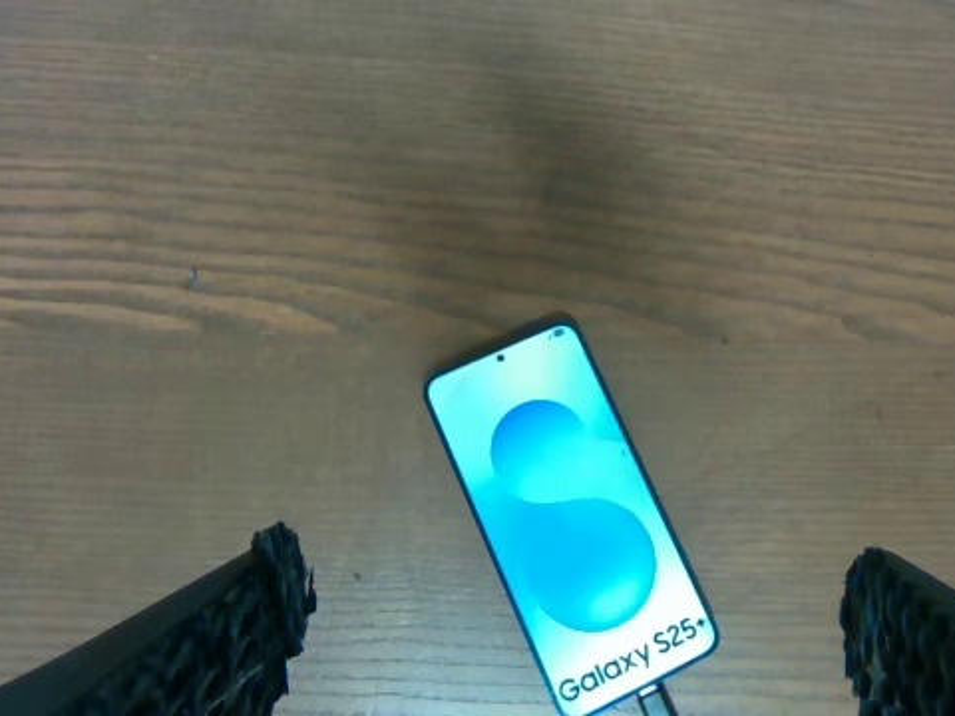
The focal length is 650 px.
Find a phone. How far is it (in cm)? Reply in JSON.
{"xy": [613, 613], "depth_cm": 27.2}
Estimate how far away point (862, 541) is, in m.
0.296
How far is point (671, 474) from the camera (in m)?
0.294
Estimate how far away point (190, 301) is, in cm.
28.8
